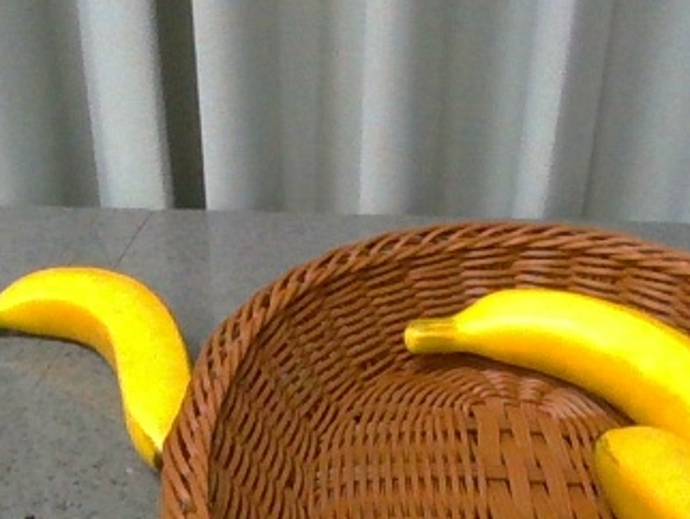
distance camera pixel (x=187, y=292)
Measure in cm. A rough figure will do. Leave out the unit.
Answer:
51
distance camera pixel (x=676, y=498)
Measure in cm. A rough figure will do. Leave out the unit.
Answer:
28
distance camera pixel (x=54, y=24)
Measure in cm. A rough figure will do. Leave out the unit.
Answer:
62
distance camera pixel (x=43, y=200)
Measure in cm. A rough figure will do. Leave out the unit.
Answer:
66
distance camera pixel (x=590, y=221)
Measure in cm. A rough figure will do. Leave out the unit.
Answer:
66
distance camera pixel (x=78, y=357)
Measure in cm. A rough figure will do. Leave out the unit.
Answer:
43
